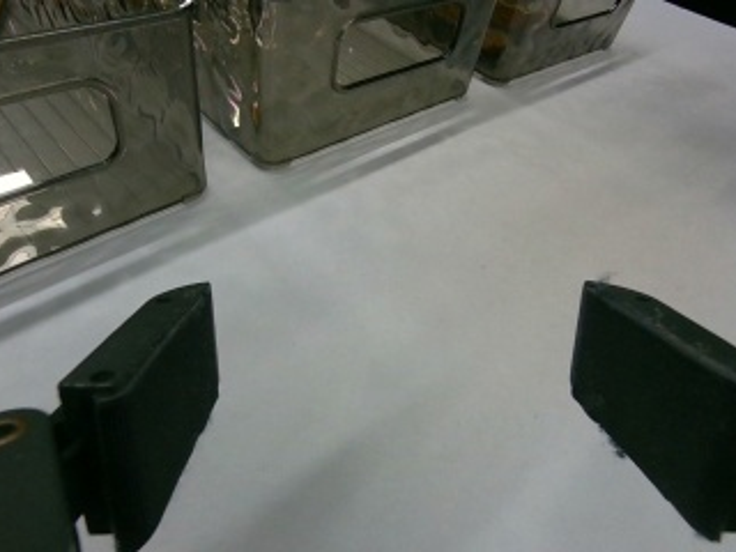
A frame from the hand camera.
[INFO] nearer item, the spot at pixel <348, 224> vs the spot at pixel <681, 401>: The spot at pixel <681, 401>.
[INFO] nearer item, the spot at pixel <647, 47> vs the spot at pixel <449, 146>: The spot at pixel <449, 146>.
[INFO] nearer item, the spot at pixel <608, 238> vs the spot at pixel <5, 364>: The spot at pixel <5, 364>.
[INFO] camera-to-spot at pixel <143, 376> distance: 6.7 centimeters.
[INFO] the spot at pixel <5, 364> ↔ the spot at pixel <681, 401> distance: 17.4 centimeters.
[INFO] distance the spot at pixel <647, 47> to the spot at pixel <143, 376>: 47.3 centimeters.
